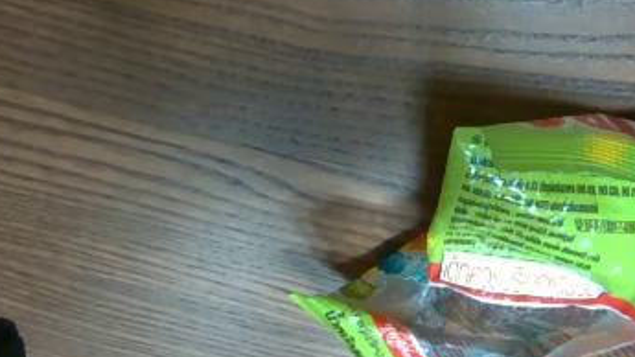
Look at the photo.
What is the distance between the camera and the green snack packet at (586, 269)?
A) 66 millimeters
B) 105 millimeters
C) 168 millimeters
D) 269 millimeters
C)
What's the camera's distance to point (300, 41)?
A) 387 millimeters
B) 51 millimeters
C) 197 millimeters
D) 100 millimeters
C)
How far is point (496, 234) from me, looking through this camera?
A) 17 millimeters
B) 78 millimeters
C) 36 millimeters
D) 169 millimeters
D)
